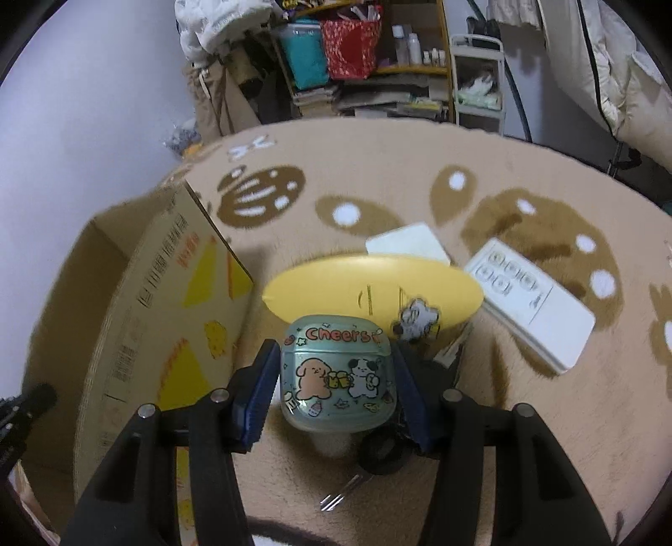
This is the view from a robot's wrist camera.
Between the surface at (523, 303) and the surface at (141, 125), the greater distance from the camera belongs to the surface at (141, 125).
The real-world distance between the surface at (295, 185) and the surface at (141, 125) is approximately 123.5 cm.
Relative to the surface at (463, 311), the surface at (295, 185) is further back by 12.9 cm.
The vector from the surface at (329, 162) to the surface at (463, 311) has a length of 23.8 cm.
The distance from the camera to the surface at (484, 257) is 16.5 cm.
The surface at (329, 162) sits 29.8 cm from the camera.
The surface at (532, 137) lies at roughly 82.2 cm from the camera.
The direct distance between the surface at (532, 137) and the surface at (523, 303) works out to 127.6 cm.
